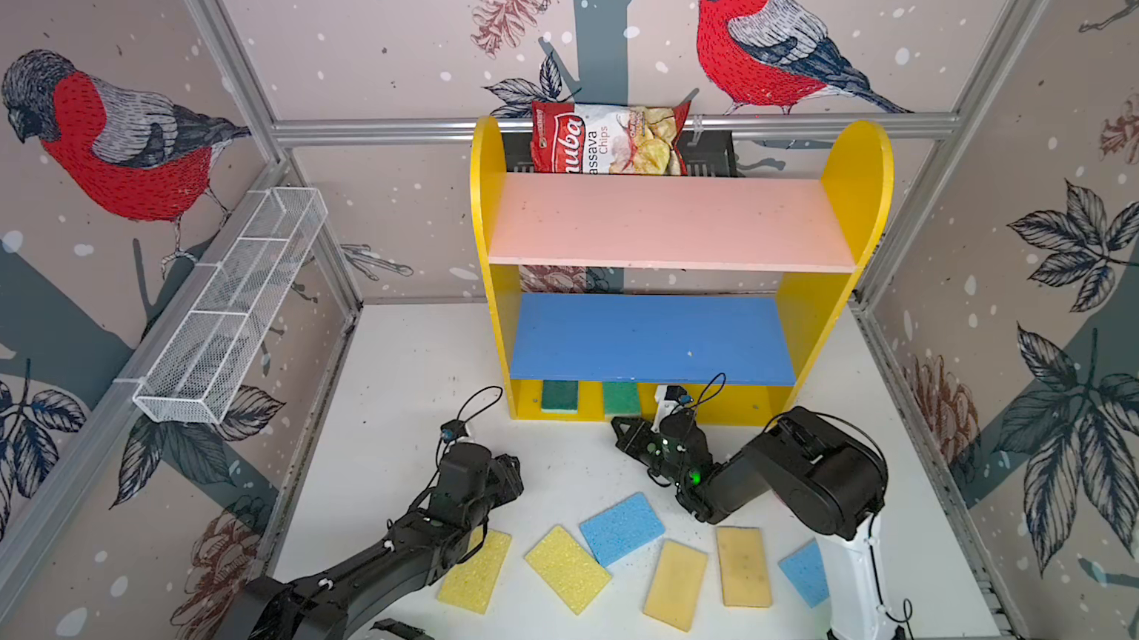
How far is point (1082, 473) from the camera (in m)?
0.734
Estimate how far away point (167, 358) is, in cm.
67.7
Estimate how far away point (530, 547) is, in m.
0.876
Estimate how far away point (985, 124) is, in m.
0.914
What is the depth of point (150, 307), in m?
0.713
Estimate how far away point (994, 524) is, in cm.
90.7
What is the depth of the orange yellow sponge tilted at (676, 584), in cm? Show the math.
Edge pixels: (666, 623), (685, 546)
True size ≈ 11.6 cm
Size in the image = sqrt((685 - 666)^2 + (623 - 546)^2) = 79 px
Focal length ≈ 540 px
Depth = focal length * true size / size in the image = 540 * 11.6 / 79 = 79.3 cm
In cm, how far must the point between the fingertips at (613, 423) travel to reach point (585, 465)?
9.4
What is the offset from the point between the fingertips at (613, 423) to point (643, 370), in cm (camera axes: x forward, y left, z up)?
-8.7, -4.7, 10.2
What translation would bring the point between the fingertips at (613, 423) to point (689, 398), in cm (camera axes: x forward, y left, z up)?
-7.7, -12.7, 5.3
